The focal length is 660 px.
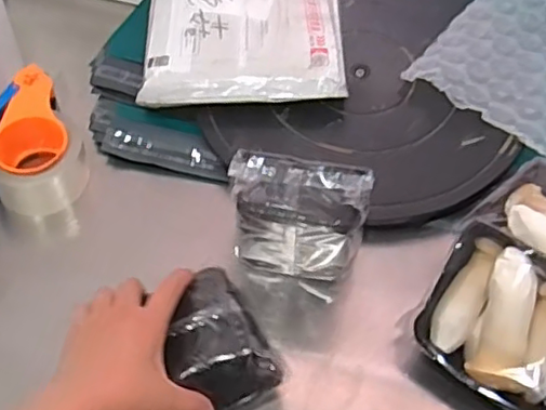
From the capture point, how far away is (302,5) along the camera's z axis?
817 millimetres

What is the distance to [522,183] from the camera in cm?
69.2

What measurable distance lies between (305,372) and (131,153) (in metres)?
0.327

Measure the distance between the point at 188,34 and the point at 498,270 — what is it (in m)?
0.438

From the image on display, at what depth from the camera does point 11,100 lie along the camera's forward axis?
0.720 meters

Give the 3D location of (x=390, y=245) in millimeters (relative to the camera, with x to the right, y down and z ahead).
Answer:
(121, 41, 702)

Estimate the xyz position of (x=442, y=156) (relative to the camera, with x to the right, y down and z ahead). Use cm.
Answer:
(18.3, -5.4, 73.1)

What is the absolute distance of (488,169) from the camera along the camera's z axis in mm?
726

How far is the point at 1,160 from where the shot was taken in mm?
701

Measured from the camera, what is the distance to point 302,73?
2.417ft

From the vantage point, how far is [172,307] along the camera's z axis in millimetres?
542

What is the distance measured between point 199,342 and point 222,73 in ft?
1.080

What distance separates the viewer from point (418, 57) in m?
0.776

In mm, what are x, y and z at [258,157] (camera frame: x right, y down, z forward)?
(-14, -43, 588)

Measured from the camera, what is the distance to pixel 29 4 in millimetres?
1013

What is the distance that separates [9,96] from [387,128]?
42.4cm
